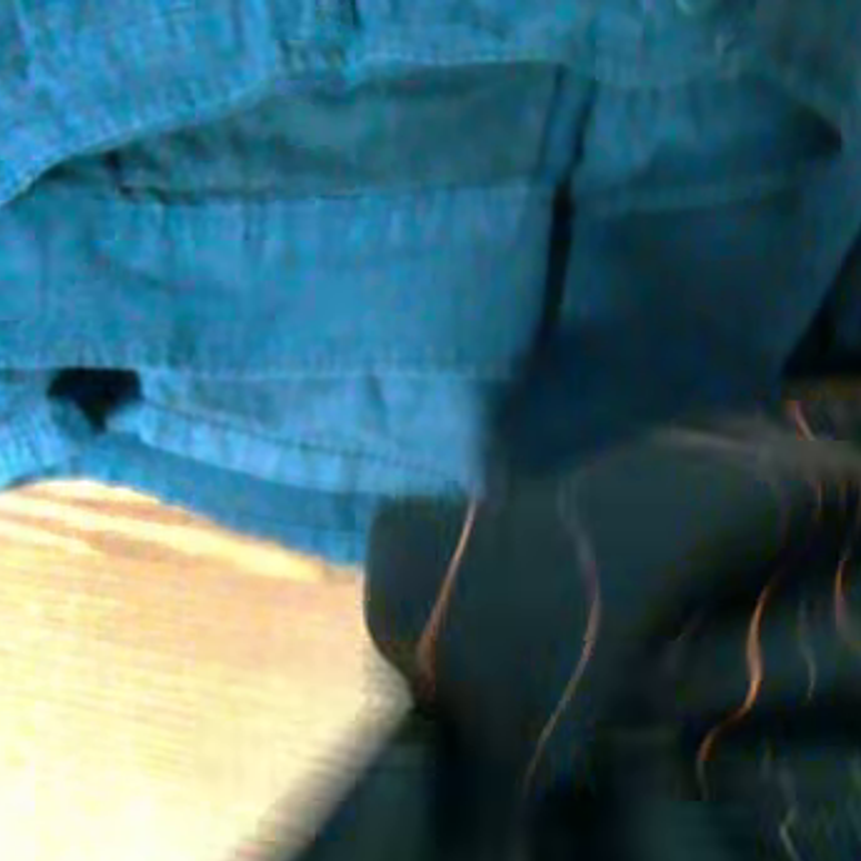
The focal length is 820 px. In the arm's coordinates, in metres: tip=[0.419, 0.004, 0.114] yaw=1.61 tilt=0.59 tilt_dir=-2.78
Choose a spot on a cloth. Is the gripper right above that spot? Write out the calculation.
Cloth: pixel (857, 649)
Spot straight below the gripper: (615, 624)
Offset right in the picture ≈ 0.057 m
Offset up in the picture ≈ -0.002 m
Picture right, in the arm's axes = (cos(yaw), sin(yaw)) = (cos(1.61), sin(1.61)) = (-0.039, 0.999)
Picture up, in the arm's axes = (-sin(yaw), cos(yaw)) = (-0.999, -0.039)
Move = offset right × picture right + offset up × picture up = 0.057 × (-0.039, 0.999) + (-0.002) × (-0.999, -0.039) = (0.000, 0.057) m
New position = tip + move = (0.419, 0.004) + (0.000, 0.057) = (0.419, 0.061) m
Distance to move = √(0.000² + 0.057²) = 0.057 m
Lined up (within 0.02 m)? 0.057 ≥ 0.02, so no
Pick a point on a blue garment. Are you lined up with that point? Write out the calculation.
Blue garment: pixel (274, 254)
Spot straight below the gripper: (615, 624)
Offset right in the picture ≈ -0.072 m
Offset up in the picture ≈ 0.087 m
Picture right, in the arm's axes = (cos(yaw), sin(yaw)) = (cos(1.61), sin(1.61)) = (-0.039, 0.999)
Picture up, in the arm's axes = (-sin(yaw), cos(yaw)) = (-0.999, -0.039)
Move = offset right × picture right + offset up × picture up = -0.072 × (-0.039, 0.999) + 0.087 × (-0.999, -0.039) = (-0.084, -0.075) m
New position = tip + move = (0.419, 0.004) + (-0.084, -0.075) = (0.335, -0.071) m
Distance to move = √((-0.084)² + (-0.075)²) = 0.113 m
Lined up (within 0.02 m)? 0.113 ≥ 0.02, so no
